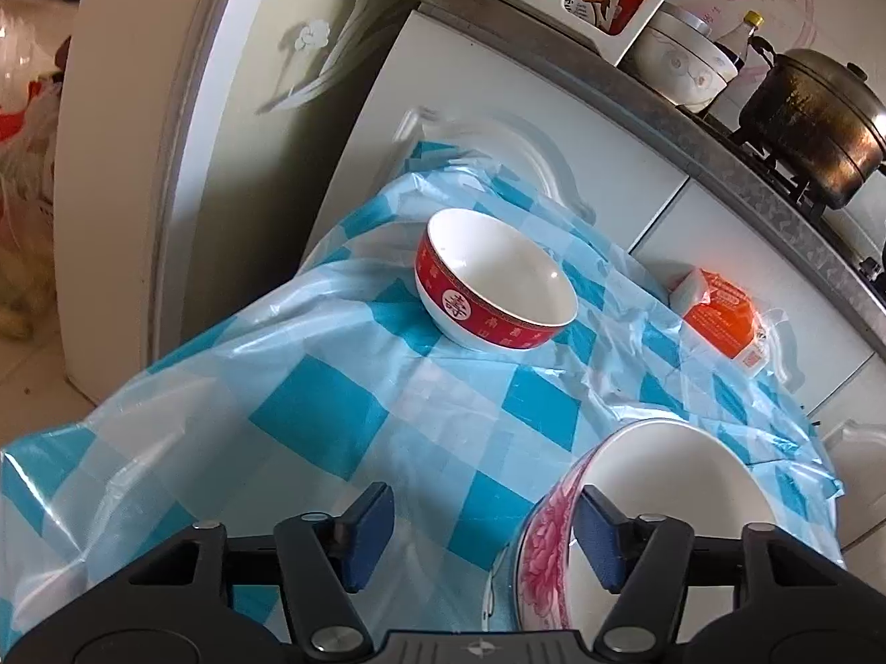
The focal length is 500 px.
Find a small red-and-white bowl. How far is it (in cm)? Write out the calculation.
Pixel: (490, 316)
Endpoints: (423, 232), (548, 339)
Span in the image = sqrt((548 - 423)**2 + (339 - 232)**2) = 165 px
Physical span ~ 10.0 cm
Distance = focal length * physical span / span in the image = 500 * 10.0 / 165 = 30.3 cm
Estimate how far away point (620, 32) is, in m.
0.461
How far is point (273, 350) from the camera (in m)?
0.239
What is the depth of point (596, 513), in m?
0.120
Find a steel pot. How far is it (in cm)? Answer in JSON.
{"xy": [815, 113], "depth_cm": 58.2}
